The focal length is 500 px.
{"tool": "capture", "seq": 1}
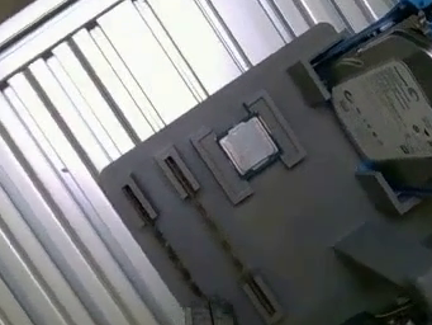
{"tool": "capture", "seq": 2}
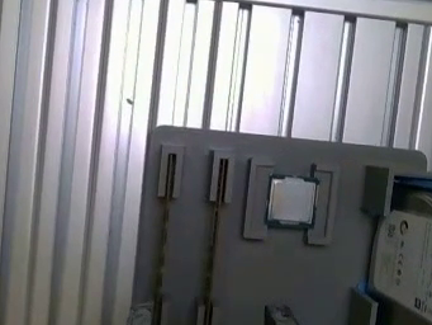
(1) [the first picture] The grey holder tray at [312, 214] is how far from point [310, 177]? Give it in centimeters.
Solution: 2.8 centimetres
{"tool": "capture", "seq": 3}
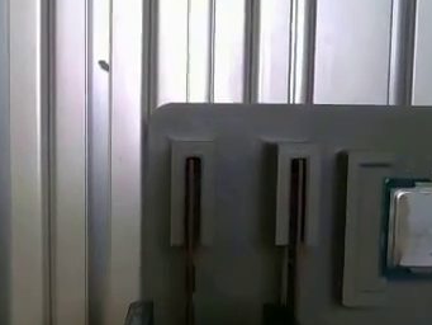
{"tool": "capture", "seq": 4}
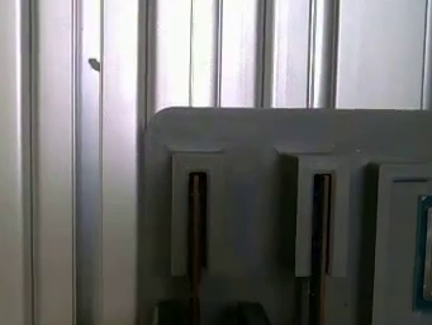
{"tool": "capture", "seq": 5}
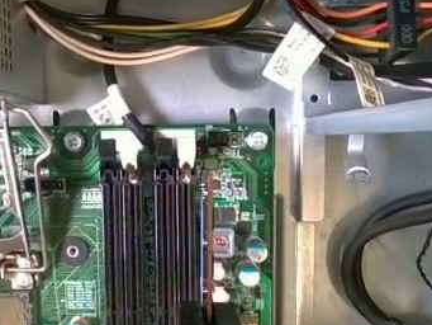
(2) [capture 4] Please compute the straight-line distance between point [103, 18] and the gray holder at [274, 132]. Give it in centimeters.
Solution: 6.9 centimetres
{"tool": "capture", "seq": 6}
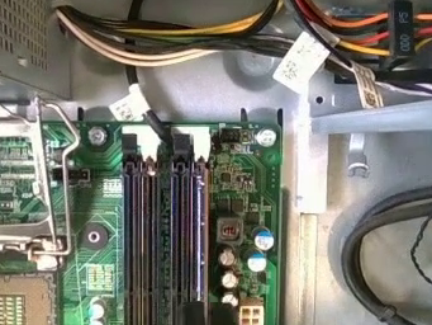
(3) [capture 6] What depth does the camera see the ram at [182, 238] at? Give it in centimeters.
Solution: 21.1 centimetres
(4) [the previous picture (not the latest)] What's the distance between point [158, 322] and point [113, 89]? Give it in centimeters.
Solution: 9.3 centimetres
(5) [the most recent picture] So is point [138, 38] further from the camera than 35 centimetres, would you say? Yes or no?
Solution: no
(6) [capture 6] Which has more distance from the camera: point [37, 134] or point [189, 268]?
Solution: point [189, 268]
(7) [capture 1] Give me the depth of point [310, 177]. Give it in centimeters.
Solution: 37.9 centimetres
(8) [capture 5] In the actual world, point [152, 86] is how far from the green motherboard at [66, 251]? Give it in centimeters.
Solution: 7.5 centimetres
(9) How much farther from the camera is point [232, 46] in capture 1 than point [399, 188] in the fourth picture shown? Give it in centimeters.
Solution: 21.5 centimetres
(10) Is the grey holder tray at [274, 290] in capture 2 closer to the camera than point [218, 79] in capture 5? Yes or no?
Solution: no
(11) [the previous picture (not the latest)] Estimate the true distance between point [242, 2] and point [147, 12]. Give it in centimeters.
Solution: 3.9 centimetres
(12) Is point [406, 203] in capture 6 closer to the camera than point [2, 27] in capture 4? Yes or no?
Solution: no
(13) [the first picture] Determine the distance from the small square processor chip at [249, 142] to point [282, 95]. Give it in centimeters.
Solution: 4.5 centimetres
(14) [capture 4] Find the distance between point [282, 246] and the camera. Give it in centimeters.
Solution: 16.7 centimetres
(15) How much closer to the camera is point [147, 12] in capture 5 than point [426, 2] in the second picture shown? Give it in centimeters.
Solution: 18.7 centimetres
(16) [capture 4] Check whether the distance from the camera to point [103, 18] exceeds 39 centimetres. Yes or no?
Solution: no
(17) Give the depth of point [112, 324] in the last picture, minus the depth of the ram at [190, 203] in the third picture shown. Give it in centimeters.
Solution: 4.1 centimetres
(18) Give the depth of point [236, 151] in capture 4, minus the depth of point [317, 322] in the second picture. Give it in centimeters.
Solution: -21.6 centimetres
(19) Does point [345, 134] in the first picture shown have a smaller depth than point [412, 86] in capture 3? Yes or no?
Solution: no
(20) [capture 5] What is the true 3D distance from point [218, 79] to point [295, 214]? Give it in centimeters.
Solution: 6.4 centimetres
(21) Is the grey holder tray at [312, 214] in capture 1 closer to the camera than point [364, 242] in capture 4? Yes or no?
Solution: no
